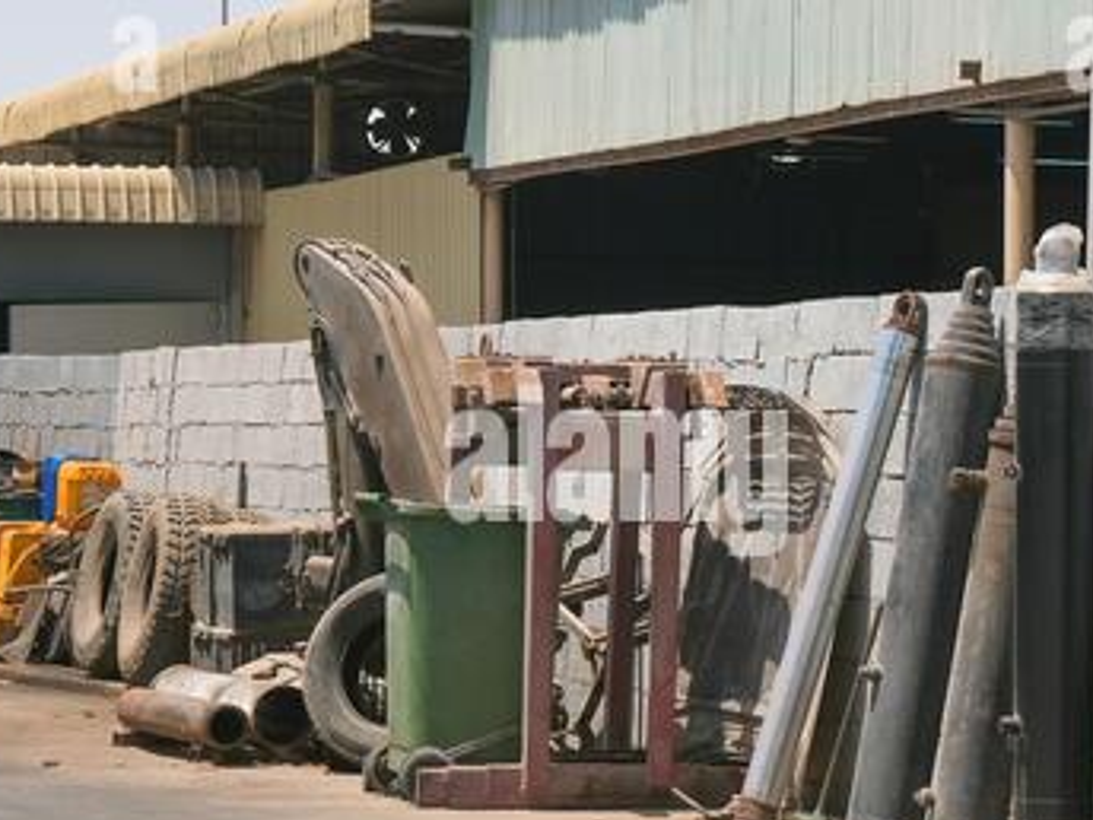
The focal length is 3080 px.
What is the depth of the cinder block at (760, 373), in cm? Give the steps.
Opposite edges: (727, 372), (787, 372)
Physical span ≈ 27.1 cm
Span in pixels = 787 - 727 = 60 px
Distance from the camera = focal length * physical span / span in pixels = 3080 * 27.1 / 60 = 1391.1 cm
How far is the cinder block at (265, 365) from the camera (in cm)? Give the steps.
Opposite edges: (236, 347), (288, 347)
Physical span ≈ 34.5 cm
Span in pixels = 288 - 236 = 52 px
Distance from the camera = focal length * physical span / span in pixels = 3080 * 34.5 / 52 = 2043.5 cm
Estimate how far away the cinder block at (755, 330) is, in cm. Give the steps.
Opposite edges: (724, 333), (796, 333)
Physical span ≈ 33.0 cm
Span in pixels = 796 - 724 = 72 px
Distance from the camera = focal length * physical span / span in pixels = 3080 * 33.0 / 72 = 1411.7 cm
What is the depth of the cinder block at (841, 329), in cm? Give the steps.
Opposite edges: (795, 315), (887, 313)
Physical span ≈ 40.3 cm
Span in pixels = sqrt((887 - 795)^2 + (315 - 313)^2) = 92 px
Distance from the camera = focal length * physical span / span in pixels = 3080 * 40.3 / 92 = 1349.2 cm
